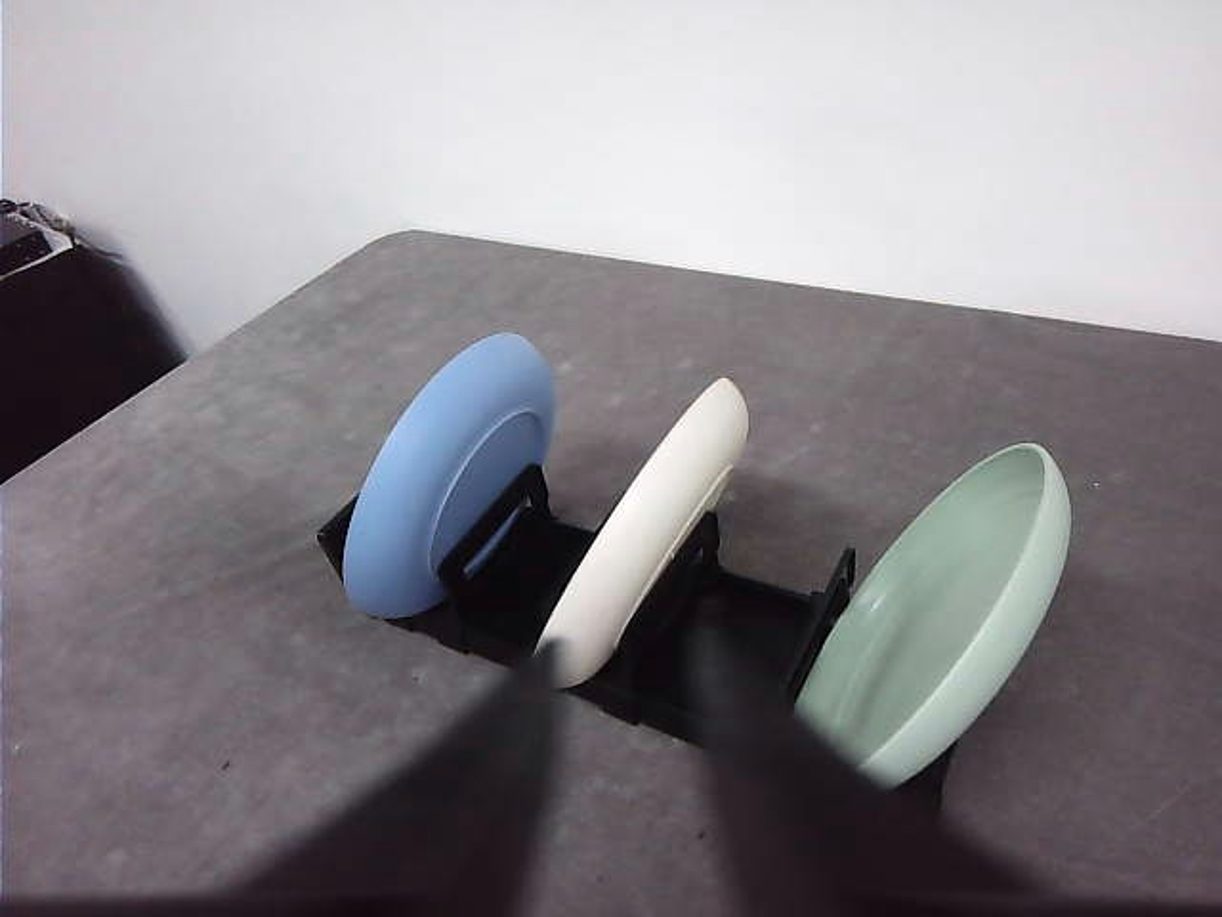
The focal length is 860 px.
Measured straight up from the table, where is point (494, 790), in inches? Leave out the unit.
14.5
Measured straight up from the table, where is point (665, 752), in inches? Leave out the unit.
0.0
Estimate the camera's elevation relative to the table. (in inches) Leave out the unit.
17.3
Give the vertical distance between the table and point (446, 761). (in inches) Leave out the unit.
14.4
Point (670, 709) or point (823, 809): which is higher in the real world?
point (823, 809)
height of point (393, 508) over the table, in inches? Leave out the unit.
5.7
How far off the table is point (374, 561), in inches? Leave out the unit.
4.6
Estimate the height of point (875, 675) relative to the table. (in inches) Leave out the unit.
1.0
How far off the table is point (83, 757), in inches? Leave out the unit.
0.0
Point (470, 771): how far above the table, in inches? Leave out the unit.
14.4
